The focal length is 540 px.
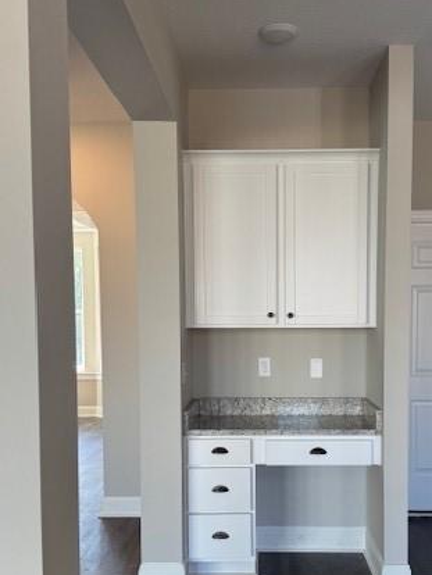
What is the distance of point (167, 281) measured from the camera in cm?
289

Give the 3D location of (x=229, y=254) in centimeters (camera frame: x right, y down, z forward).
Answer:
(8, -18, 315)

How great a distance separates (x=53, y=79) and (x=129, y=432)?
10.7 feet

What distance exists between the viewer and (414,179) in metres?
3.86

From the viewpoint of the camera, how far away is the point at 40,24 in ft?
3.69

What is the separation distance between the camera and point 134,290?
4.15 m

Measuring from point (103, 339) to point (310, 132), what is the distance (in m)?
2.11

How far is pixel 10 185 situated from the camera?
1.04 meters

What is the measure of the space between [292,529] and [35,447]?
8.83 ft

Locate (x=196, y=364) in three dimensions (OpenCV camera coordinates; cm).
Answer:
(-12, 49, 340)

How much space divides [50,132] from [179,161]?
74.8 inches

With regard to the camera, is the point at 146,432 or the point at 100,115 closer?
the point at 146,432

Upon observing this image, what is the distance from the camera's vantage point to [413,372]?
12.6ft

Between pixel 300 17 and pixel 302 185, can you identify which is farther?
pixel 302 185

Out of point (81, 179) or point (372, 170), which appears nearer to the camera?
point (372, 170)

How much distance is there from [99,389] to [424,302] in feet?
18.9

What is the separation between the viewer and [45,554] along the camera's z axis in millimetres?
1008

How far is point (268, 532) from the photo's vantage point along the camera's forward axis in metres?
3.27

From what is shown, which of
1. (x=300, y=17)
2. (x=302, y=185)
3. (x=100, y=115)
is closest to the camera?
(x=300, y=17)

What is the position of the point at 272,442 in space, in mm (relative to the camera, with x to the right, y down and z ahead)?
(310, 845, 2850)

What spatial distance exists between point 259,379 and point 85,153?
7.09 feet

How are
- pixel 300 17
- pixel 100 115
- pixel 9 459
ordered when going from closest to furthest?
1. pixel 9 459
2. pixel 300 17
3. pixel 100 115

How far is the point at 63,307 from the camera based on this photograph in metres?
1.17
